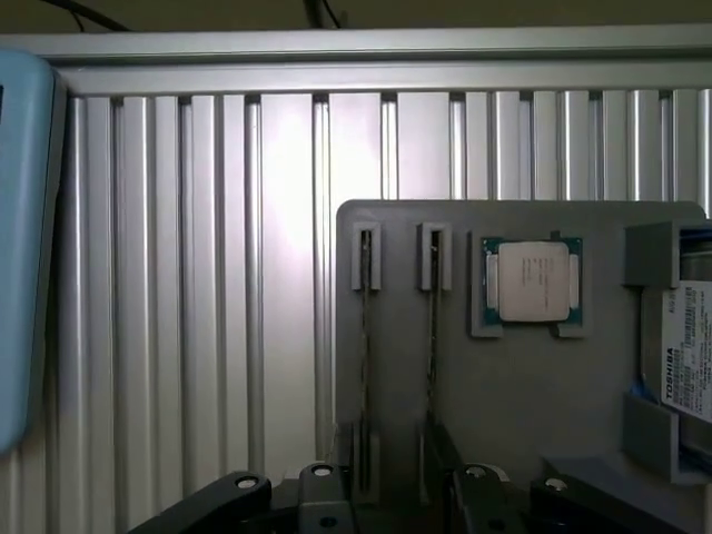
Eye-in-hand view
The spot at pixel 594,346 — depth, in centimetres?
24.3 cm

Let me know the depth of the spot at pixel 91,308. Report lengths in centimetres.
25.4 cm

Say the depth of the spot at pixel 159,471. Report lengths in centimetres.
25.3 cm

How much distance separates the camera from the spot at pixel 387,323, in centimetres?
24.5 cm

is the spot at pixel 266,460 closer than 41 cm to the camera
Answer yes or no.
Yes

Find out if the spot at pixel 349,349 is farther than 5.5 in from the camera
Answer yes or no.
Yes

